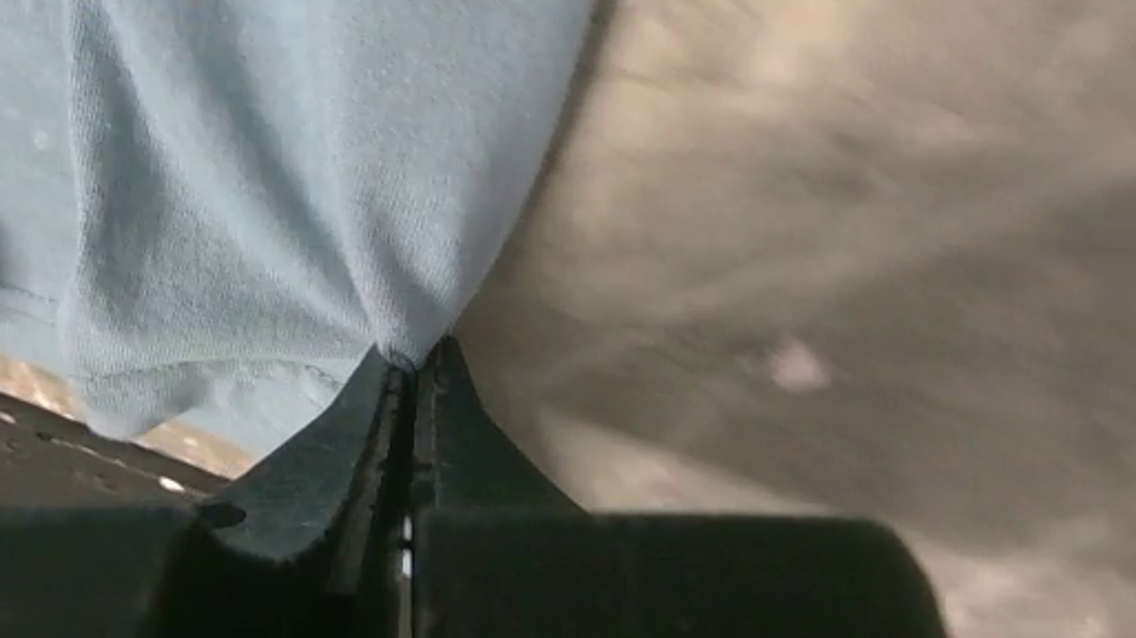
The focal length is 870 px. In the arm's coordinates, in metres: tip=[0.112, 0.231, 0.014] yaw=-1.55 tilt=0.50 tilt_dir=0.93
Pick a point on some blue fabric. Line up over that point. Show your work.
Blue fabric: at (213, 5)
Where the gripper would land: (430, 341)
Gap right in the image ≈ -0.034 m
Gap up in the image ≈ 0.057 m
Image right, in the arm's axes = (cos(yaw), sin(yaw)) = (cos(-1.55), sin(-1.55)) = (0.021, -1.000)
Image up, in the arm's axes = (-sin(yaw), cos(yaw)) = (1.000, 0.021)
Move = gap right × image right + gap up × image up = -0.034 × (0.021, -1.000) + 0.057 × (1.000, 0.021) = (0.056, 0.035) m
New position = tip + move = (0.112, 0.231) + (0.056, 0.035) = (0.168, 0.266) m
Length of the move = √(0.056² + 0.035²) = 0.066 m
Lined up to begin with (within 0.02 m)? 0.066 ≥ 0.02, so no
